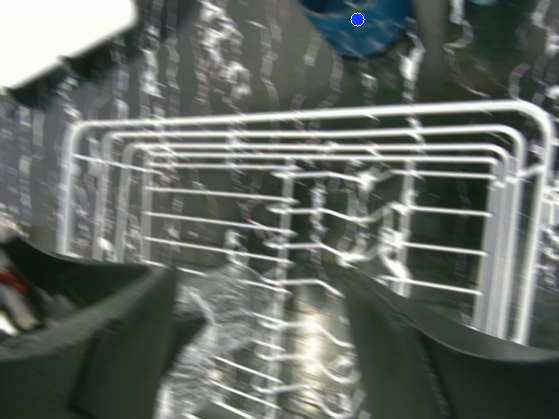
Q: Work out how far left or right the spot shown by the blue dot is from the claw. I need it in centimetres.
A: Estimate: 7.5 cm right.
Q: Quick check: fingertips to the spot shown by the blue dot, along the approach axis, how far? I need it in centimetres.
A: Looks like 21.9 cm.
